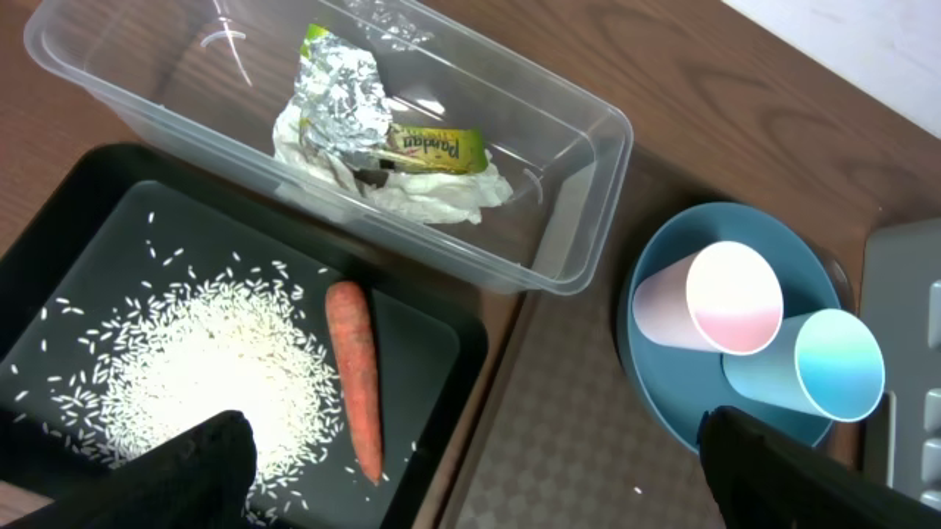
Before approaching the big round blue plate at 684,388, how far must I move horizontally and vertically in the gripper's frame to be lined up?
Right by 171 millimeters, then down by 188 millimeters

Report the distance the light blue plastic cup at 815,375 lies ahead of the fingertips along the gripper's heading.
216 millimeters

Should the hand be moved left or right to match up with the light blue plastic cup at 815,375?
Right

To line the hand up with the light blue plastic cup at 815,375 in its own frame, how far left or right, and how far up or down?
Right by 259 millimeters, then down by 161 millimeters

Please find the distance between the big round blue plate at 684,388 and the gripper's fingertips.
345 millimeters

